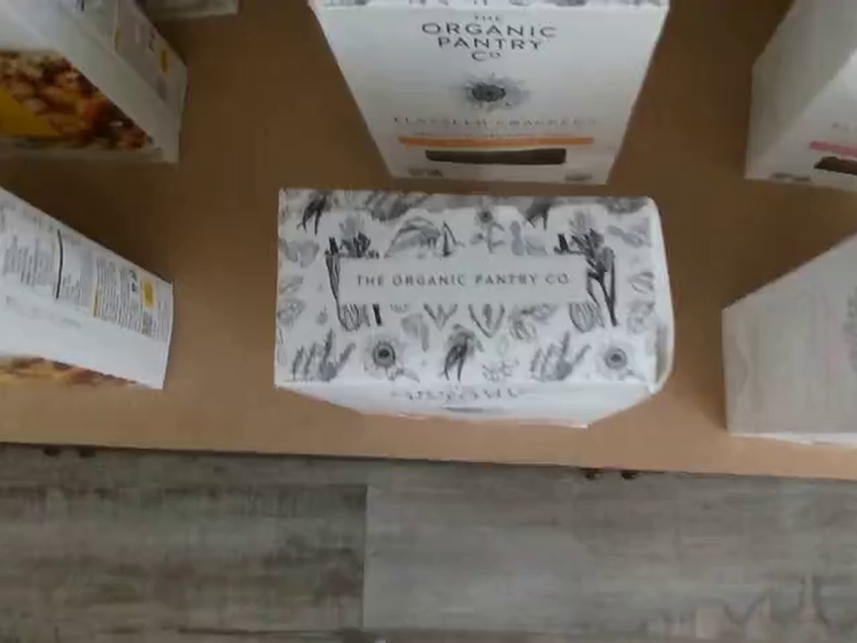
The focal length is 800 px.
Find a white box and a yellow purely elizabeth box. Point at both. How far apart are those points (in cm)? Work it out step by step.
White box: at (484, 90), depth ≈ 32.8 cm
Yellow purely elizabeth box: at (85, 315), depth ≈ 34.9 cm
Gap in the image plane ≈ 19.3 cm
Depth gap = 34.9 - 32.8 = 2.1 cm
Straight-line distance = √(gap in the image plane² + depth gap²) = √(19.3² + 2.1²) = 19.4 cm
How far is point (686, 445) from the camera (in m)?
0.419
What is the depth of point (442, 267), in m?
0.249
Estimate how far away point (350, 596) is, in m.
0.488
